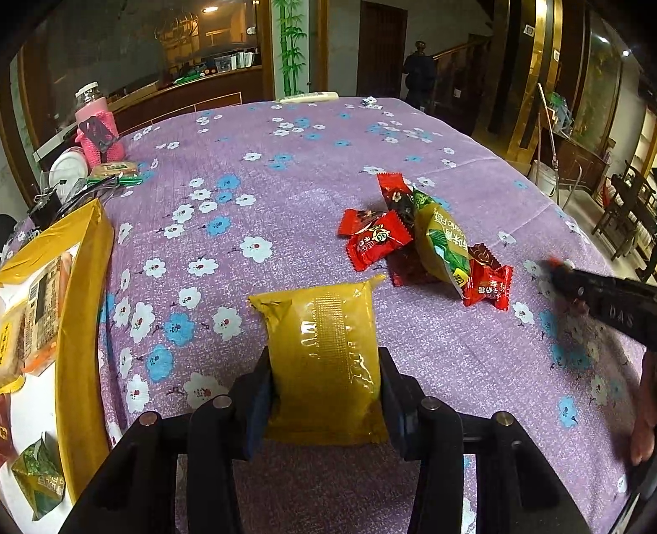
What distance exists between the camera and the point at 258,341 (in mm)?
129

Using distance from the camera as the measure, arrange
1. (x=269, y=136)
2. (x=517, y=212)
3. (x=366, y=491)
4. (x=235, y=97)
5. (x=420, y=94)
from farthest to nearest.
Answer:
1. (x=420, y=94)
2. (x=235, y=97)
3. (x=269, y=136)
4. (x=517, y=212)
5. (x=366, y=491)

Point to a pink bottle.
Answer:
[96,131]

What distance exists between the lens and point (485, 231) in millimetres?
202

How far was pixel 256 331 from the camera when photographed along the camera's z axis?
0.133m

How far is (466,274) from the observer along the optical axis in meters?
0.138

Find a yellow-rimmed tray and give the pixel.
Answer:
[84, 315]

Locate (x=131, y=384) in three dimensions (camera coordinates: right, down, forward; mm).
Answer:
(-108, 62, 99)

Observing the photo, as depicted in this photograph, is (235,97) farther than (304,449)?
Yes

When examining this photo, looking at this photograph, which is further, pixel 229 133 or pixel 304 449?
pixel 229 133

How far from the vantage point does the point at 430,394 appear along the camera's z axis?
11.0 centimetres

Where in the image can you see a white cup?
(69, 173)

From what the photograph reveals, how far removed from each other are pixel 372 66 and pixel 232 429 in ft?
16.466

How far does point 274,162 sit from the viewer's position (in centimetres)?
27.4

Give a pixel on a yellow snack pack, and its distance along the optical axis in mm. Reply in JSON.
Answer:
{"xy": [325, 345], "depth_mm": 95}

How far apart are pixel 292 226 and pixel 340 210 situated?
0.044 meters

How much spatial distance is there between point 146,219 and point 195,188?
6.2cm

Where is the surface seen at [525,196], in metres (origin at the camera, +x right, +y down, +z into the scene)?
(0.259, -0.099, 0.256)

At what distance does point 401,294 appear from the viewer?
0.153 meters

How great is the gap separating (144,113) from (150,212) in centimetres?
98.2

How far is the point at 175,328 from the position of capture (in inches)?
5.06
